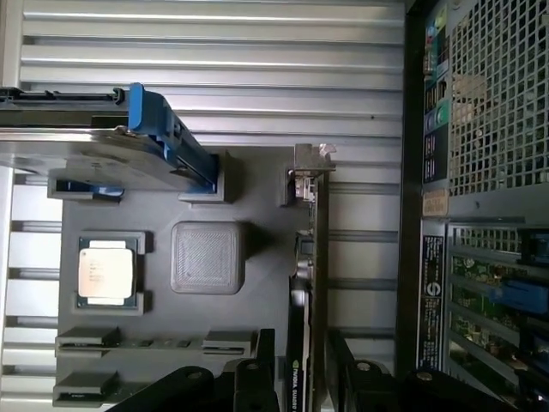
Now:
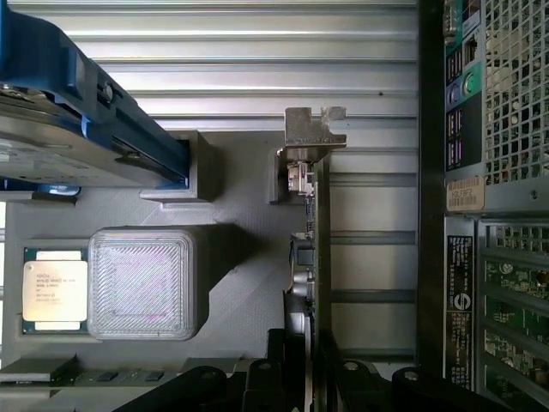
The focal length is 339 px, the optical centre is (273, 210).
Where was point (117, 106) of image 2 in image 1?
[182, 136]
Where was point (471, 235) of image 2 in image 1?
[442, 235]
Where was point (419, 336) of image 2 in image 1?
[398, 316]
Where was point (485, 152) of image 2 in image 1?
[450, 170]
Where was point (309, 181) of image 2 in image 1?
[311, 191]
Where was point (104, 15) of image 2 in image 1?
[145, 46]
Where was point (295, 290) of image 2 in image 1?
[298, 274]
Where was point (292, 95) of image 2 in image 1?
[300, 117]
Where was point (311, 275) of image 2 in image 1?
[311, 262]
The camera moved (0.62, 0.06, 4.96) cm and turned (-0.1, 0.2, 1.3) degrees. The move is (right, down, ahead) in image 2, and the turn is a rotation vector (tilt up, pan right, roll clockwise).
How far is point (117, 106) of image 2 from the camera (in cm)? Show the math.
In image 1: (182, 136)
Lens distortion: small
With the camera's turn undone = (182, 136) rotated by (0.1, -0.2, -1.3) degrees = (179, 137)
Parallax in x = 179 - 117 = 62 px
Pixels from centre = 179 - 273 = -94 px
Depth = (focal length * move right - pixels from centre * move ahead) / parallax = (339 * 0.62 - (-94) * 4.96) / 62 = (210.18 - (-466.24)) / 62 = 676.42 / 62 = 10.9 cm
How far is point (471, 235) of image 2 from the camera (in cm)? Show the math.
In image 1: (442, 235)
Lens distortion: small
With the camera's turn undone = (442, 235) rotated by (0.1, -0.2, -1.3) degrees = (441, 231)
Parallax in x = 441 - 471 = -30 px
Pixels from centre = 441 - 273 = 168 px
Depth = (focal length * move right - pixels from centre * move ahead) / parallax = (339 * 0.62 - 168 * 4.96) / (-30) = (210.18 - 833.28) / (-30) = -623.1 / (-30) = 20.8 cm
